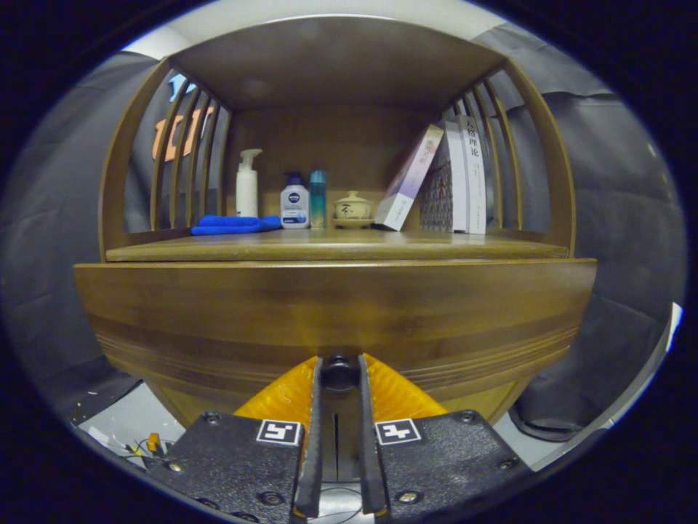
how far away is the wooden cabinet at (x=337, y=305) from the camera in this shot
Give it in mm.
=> Estimated at 137mm.
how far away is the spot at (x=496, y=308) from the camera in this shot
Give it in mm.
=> Estimated at 143mm.
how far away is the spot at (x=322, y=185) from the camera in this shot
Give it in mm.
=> Estimated at 458mm.
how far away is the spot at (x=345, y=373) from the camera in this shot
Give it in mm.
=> Estimated at 123mm.
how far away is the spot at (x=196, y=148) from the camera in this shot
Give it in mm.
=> Estimated at 320mm.
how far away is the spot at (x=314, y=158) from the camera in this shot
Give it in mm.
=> Estimated at 476mm.
